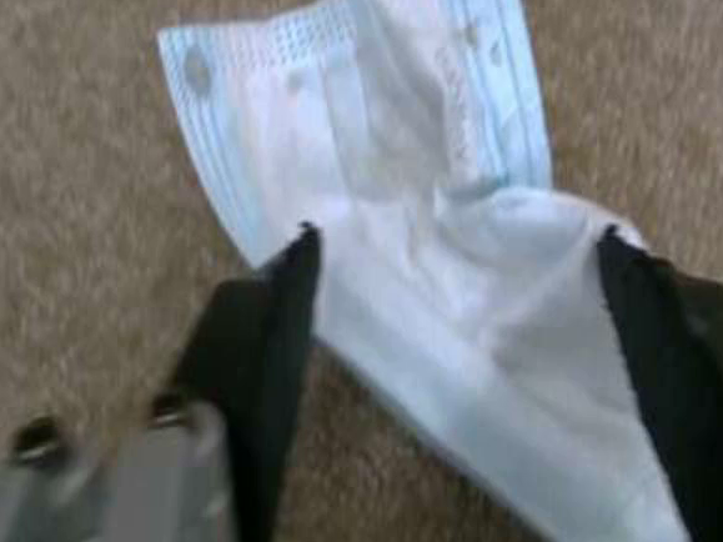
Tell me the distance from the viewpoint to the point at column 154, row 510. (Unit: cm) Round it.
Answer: 7 cm
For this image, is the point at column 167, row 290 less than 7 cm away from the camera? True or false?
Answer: false
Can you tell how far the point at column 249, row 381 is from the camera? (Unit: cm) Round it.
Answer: 9 cm
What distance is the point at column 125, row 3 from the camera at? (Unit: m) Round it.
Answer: 0.19 m
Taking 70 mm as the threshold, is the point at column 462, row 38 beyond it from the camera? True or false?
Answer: true
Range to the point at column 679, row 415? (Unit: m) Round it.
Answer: 0.09 m
